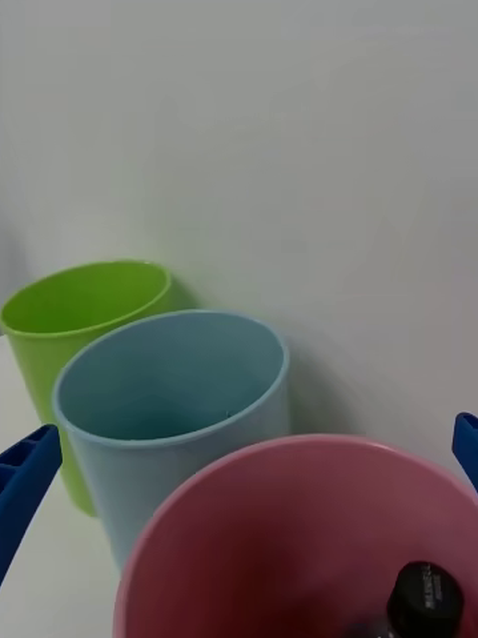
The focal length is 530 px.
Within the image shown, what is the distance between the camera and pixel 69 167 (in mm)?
637

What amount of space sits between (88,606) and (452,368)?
368 millimetres

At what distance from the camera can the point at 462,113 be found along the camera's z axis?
0.252 metres

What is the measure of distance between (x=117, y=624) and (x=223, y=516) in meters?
0.086

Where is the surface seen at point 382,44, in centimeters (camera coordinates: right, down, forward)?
(7.7, -14.7, 26.9)

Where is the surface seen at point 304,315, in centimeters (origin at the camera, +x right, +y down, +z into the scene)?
(5.1, -0.4, 40.9)

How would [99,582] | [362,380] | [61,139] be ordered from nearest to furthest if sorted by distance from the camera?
[362,380]
[99,582]
[61,139]

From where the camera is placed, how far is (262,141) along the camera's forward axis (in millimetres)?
368

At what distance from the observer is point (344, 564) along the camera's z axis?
311mm

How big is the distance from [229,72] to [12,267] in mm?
732

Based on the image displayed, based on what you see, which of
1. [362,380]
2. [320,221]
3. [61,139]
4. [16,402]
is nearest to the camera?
[320,221]

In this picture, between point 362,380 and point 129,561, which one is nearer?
point 129,561

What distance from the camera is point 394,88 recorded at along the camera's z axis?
274 mm

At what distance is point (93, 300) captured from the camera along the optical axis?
0.591 m

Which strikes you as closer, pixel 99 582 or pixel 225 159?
pixel 225 159

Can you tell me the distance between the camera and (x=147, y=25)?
0.418 metres

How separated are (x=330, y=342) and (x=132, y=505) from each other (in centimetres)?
17.9

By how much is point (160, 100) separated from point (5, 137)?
1.376 ft

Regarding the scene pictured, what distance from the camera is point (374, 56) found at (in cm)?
27.5

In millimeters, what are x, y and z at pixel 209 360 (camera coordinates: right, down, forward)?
(-24, 34, 447)

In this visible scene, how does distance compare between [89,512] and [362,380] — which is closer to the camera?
[362,380]

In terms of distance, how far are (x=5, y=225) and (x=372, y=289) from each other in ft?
2.497

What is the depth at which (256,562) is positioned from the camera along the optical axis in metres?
0.307
